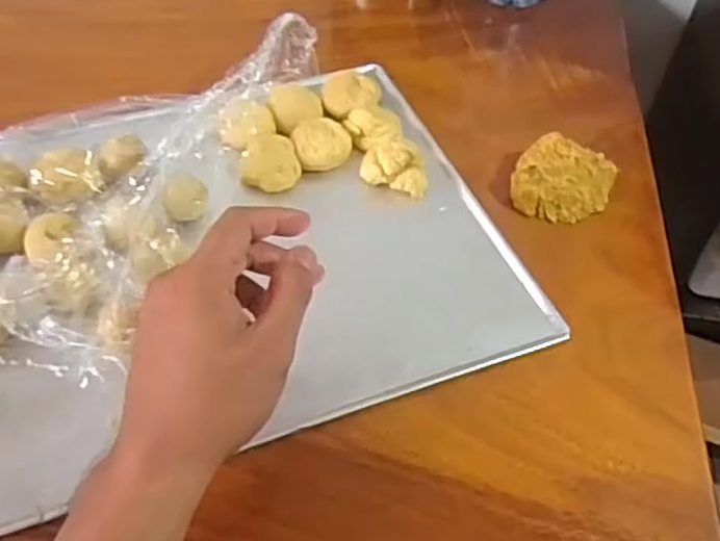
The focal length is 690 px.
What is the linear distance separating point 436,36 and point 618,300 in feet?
1.157

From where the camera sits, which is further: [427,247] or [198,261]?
[427,247]

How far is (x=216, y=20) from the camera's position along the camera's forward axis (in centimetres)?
76.8

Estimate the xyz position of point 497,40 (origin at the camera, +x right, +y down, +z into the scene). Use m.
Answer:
(0.152, -0.254, 0.764)

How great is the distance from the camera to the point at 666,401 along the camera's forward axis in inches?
17.00

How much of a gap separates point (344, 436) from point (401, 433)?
1.33 inches

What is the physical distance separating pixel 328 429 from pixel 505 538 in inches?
4.64

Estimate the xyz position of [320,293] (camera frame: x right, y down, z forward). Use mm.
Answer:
(-27, 16, 482)

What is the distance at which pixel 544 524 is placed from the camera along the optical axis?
38.2 cm

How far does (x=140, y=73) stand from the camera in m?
0.718

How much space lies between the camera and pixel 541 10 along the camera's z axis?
83.4cm

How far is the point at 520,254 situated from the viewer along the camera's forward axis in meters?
0.511

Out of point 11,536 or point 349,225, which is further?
point 349,225

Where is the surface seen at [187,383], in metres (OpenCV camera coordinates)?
(-0.077, 0.051, 0.310)

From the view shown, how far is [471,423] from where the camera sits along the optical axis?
0.420 meters

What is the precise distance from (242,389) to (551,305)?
0.244m

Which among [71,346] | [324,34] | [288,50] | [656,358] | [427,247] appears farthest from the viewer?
[324,34]

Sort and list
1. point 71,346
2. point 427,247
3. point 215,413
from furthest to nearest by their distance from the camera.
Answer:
point 427,247
point 71,346
point 215,413

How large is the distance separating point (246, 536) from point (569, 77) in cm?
50.9

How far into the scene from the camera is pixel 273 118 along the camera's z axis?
572 millimetres

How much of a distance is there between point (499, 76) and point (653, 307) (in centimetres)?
29.1

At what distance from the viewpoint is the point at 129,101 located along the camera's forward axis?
22.80 inches

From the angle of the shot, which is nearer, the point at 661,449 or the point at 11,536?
the point at 11,536
